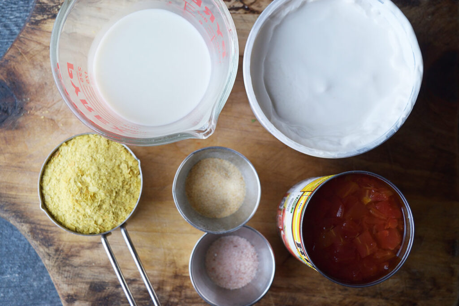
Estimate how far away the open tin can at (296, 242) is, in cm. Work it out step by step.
Opposite edges: (276, 226), (414, 226)
True span ≈ 8.9 cm
Span in the image = 414 − 276 = 138 px
Focal length ≈ 440 px
Distance = focal length × true span / span in the image = 440 × 8.9 / 138 = 28.4 cm
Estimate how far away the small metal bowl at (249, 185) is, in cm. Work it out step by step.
Opposite edges: (172, 190), (261, 190)
True span ≈ 6.5 cm
Span in the image = 261 − 172 = 89 px
Distance = focal length × true span / span in the image = 440 × 6.5 / 89 = 32.1 cm
